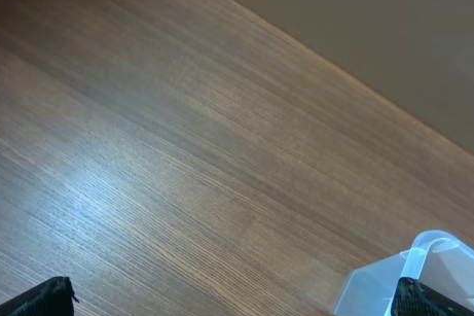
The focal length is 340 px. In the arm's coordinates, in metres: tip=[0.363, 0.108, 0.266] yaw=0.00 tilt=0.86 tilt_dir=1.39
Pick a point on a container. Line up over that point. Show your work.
Container: at (438, 261)
Where the gripper would land: (180, 305)
Error right in the image ≈ 0.229 m
Error up in the image ≈ 0.038 m
Image right, in the arm's axes = (cos(yaw), sin(yaw)) = (cos(0.00), sin(0.00)) = (1.000, 0.000)
Image up, in the arm's axes = (-sin(yaw), cos(yaw)) = (0.000, 1.000)
Move = error right × image right + error up × image up = 0.229 × (1.000, 0.000) + 0.038 × (0.000, 1.000) = (0.229, 0.038) m
New position = tip + move = (0.363, 0.108) + (0.229, 0.038) = (0.592, 0.146) m
Length of the move = √(0.229² + 0.038²) = 0.232 m
Already lined up (within 0.02 m)? 0.232 ≥ 0.02, so no
